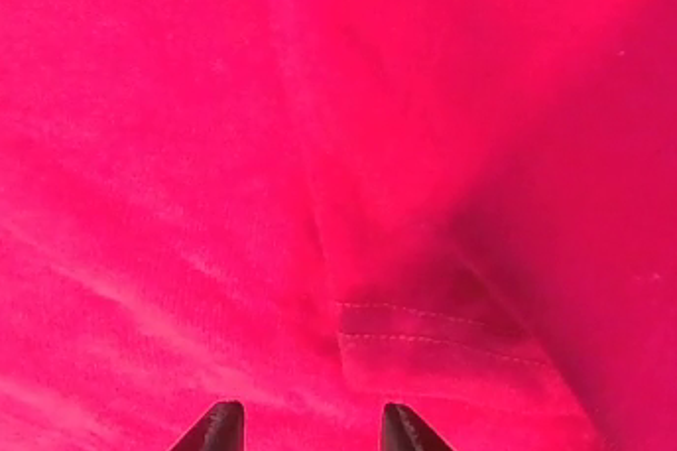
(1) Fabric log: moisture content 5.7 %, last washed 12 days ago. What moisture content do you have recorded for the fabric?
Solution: 5.7 %
(2) Report fingertip-to-stitched hem at x=439, y=331 range.
Solution: 0.032 metres
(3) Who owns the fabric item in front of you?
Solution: I can't tell who owns it from the photo.
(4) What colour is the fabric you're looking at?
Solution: It's a bright pinkish red.
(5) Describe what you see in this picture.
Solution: Soft, slightly creased fabric fills the view, with a folded section edged by two rows of stitching, and the tips of my two dark gripper fingers show at the bottom.
